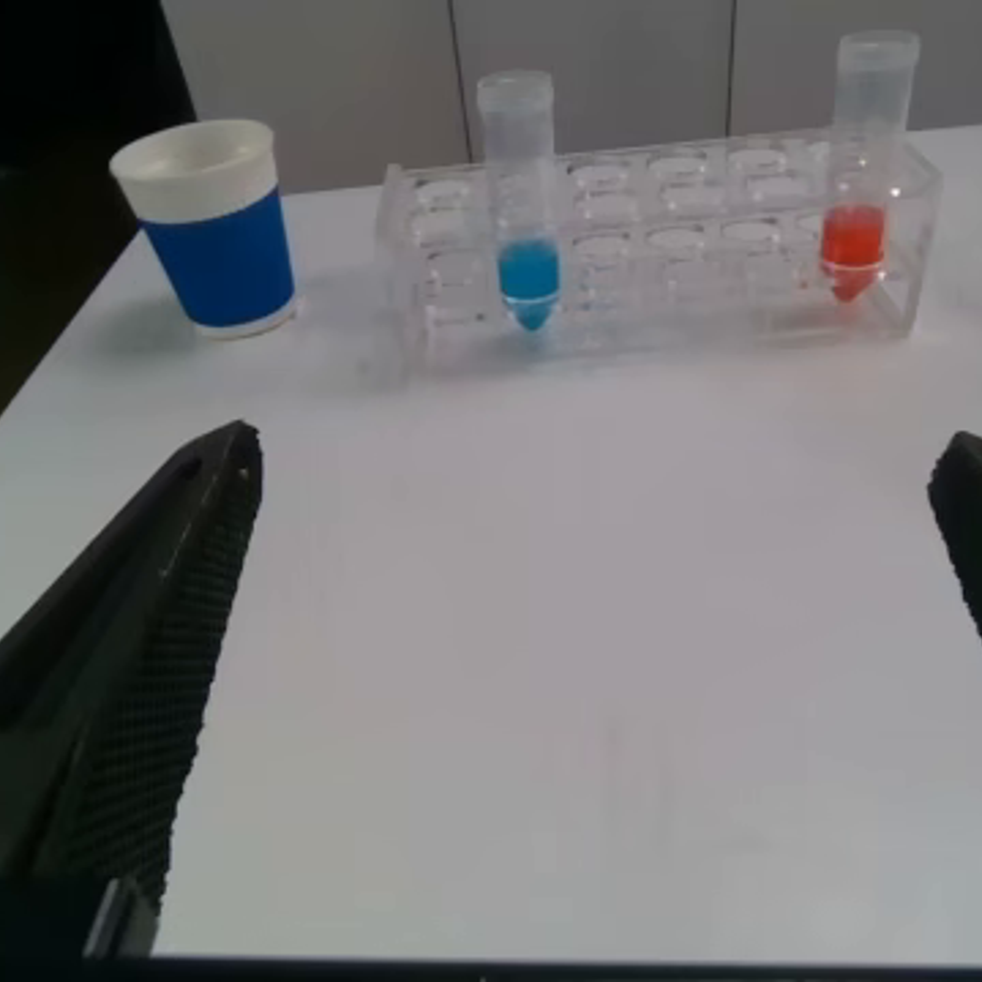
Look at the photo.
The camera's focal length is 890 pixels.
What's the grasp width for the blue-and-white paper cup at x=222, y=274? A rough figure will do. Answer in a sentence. The blue-and-white paper cup at x=222, y=274 measures 6 cm across.
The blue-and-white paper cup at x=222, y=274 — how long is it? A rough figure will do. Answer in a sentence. Measured end to end, the blue-and-white paper cup at x=222, y=274 is approximately 11 cm.
